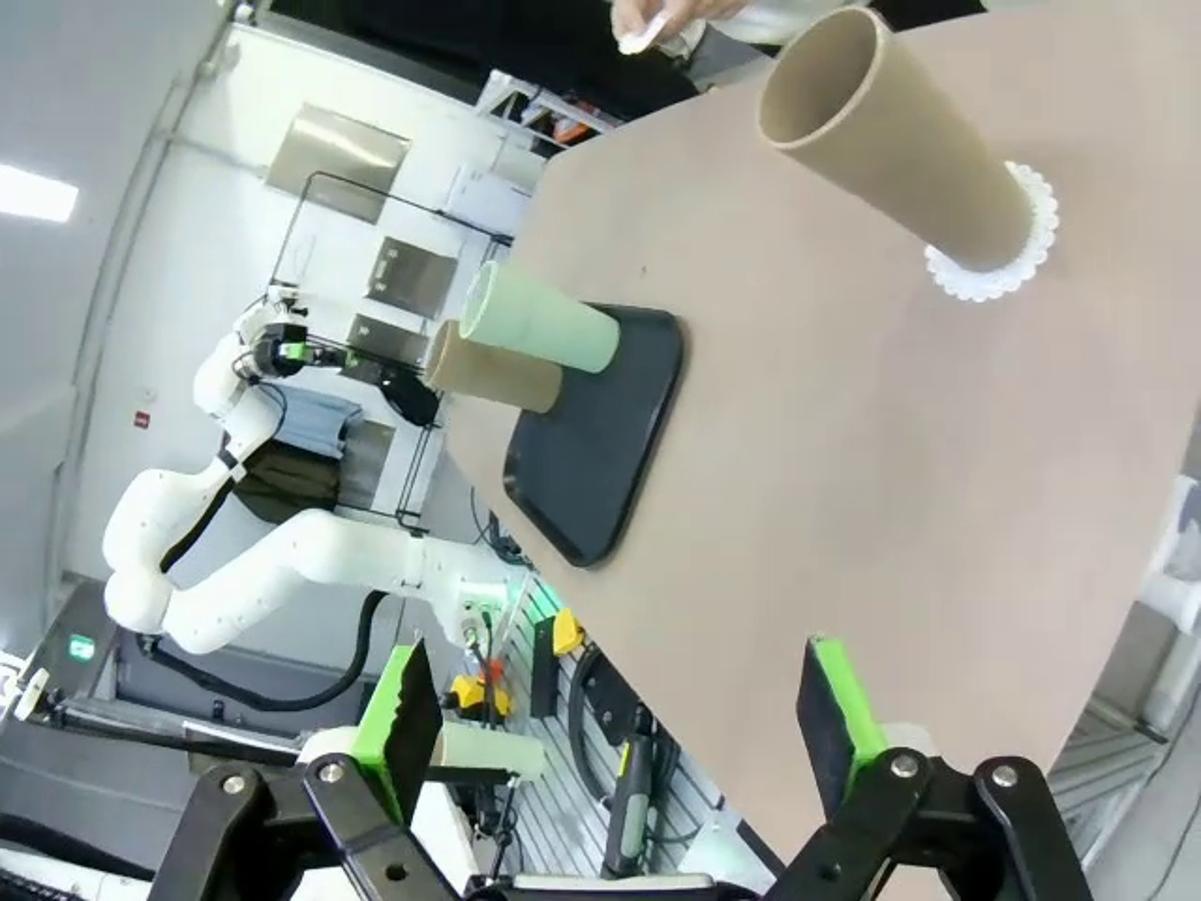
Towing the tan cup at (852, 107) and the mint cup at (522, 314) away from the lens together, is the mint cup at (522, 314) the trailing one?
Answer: No
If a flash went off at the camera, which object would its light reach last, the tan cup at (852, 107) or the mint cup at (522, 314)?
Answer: The mint cup
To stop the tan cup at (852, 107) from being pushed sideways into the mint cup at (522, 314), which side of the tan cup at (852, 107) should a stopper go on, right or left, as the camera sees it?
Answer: Left
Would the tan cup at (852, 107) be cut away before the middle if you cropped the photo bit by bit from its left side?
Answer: No
